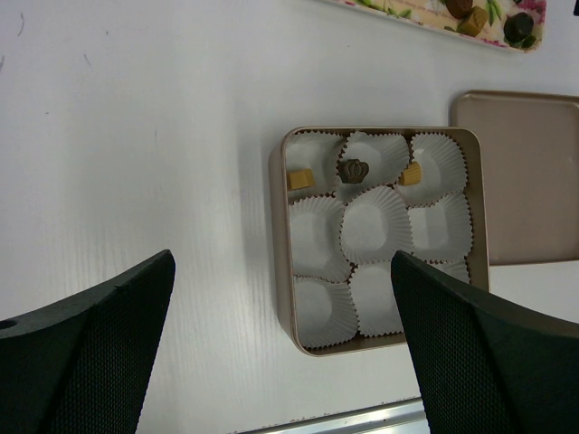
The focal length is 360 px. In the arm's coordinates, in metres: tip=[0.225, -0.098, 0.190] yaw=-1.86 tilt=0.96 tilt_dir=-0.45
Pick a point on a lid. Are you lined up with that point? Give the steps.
Lid: at (527, 131)
Spot straight below the gripper: (240, 250)
Error right in the picture ≈ 0.317 m
Error up in the picture ≈ 0.132 m
Picture right, in the arm's axes = (cos(yaw), sin(yaw)) = (cos(-1.86), sin(-1.86)) = (-0.285, -0.958)
Picture up, in the arm's axes = (-sin(yaw), cos(yaw)) = (0.958, -0.285)
Move = error right × picture right + error up × picture up = 0.317 × (-0.285, -0.958) + 0.132 × (0.958, -0.285) = (0.036, -0.341) m
Target = tip + move = (0.225, -0.098) + (0.036, -0.341) = (0.261, -0.439) m
Distance to move = √(0.036² + (-0.341)²) = 0.343 m
Lined up (within 0.02 m)? 0.343 ≥ 0.02, so no
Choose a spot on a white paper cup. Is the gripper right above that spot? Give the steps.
White paper cup: at (376, 231)
Spot straight below the gripper: (240, 250)
Error right in the picture ≈ 0.130 m
Error up in the picture ≈ 0.019 m
Picture right, in the arm's axes = (cos(yaw), sin(yaw)) = (cos(-1.86), sin(-1.86)) = (-0.285, -0.958)
Picture up, in the arm's axes = (-sin(yaw), cos(yaw)) = (0.958, -0.285)
Move = error right × picture right + error up × picture up = 0.130 × (-0.285, -0.958) + 0.019 × (0.958, -0.285) = (-0.019, -0.130) m
Target = tip + move = (0.225, -0.098) + (-0.019, -0.130) = (0.206, -0.228) m
Distance to move = √((-0.019)² + (-0.130)²) = 0.131 m
Lined up (within 0.02 m)? 0.131 ≥ 0.02, so no
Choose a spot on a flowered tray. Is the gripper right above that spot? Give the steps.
Flowered tray: at (429, 14)
Spot straight below the gripper: (240, 250)
Error right in the picture ≈ 0.189 m
Error up in the picture ≈ 0.244 m
Picture right, in the arm's axes = (cos(yaw), sin(yaw)) = (cos(-1.86), sin(-1.86)) = (-0.285, -0.958)
Picture up, in the arm's axes = (-sin(yaw), cos(yaw)) = (0.958, -0.285)
Move = error right × picture right + error up × picture up = 0.189 × (-0.285, -0.958) + 0.244 × (0.958, -0.285) = (0.180, -0.251) m
Target = tip + move = (0.225, -0.098) + (0.180, -0.251) = (0.405, -0.349) m
Distance to move = √(0.180² + (-0.251)²) = 0.309 m
Lined up (within 0.02 m)? 0.309 ≥ 0.02, so no
